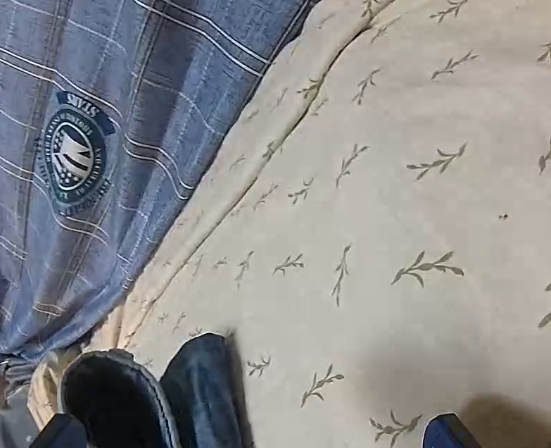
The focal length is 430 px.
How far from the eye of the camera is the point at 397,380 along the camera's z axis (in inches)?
5.82

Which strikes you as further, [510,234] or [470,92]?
[470,92]

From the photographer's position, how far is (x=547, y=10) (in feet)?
0.47

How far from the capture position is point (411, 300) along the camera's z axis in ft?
0.52

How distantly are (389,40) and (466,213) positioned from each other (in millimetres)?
135

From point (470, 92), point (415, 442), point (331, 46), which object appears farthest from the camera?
point (331, 46)

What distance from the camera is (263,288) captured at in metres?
0.26

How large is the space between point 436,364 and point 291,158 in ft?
0.60

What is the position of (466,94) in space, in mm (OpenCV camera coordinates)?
(83, -59, 171)

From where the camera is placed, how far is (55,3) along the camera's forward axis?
42.2 cm

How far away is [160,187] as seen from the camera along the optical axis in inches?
19.05

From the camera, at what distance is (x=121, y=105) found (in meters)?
0.46

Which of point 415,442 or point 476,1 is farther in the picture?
point 476,1

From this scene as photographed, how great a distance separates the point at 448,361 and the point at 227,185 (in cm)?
27.5

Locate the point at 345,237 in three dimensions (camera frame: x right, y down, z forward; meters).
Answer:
(0.034, 0.006, 0.206)

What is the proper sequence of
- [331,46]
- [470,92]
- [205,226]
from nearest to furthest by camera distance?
1. [470,92]
2. [331,46]
3. [205,226]

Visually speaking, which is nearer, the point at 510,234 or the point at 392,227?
the point at 510,234

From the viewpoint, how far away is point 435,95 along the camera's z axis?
186 mm

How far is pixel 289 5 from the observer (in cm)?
35.5

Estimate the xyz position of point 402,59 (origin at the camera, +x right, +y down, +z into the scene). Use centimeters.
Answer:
(6.9, -9.1, 21.7)

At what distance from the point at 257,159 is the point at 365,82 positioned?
0.12m

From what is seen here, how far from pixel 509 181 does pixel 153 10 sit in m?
0.39

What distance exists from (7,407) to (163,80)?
2.295 ft
